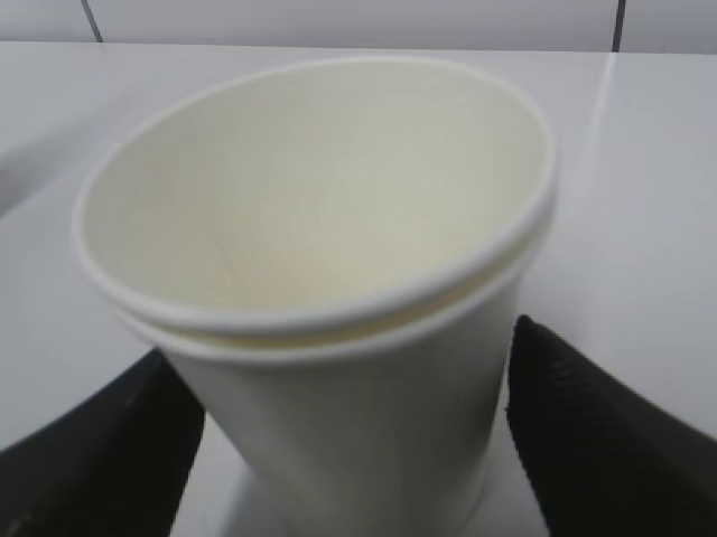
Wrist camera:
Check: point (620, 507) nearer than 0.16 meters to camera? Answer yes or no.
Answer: Yes
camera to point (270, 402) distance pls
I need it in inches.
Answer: ~2.9 inches
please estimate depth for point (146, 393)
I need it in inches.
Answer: ~3.5 inches
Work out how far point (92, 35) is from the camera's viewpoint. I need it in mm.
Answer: ~476 millimeters
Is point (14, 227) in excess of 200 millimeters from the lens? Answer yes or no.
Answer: Yes
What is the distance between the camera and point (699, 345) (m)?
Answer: ~0.154 meters
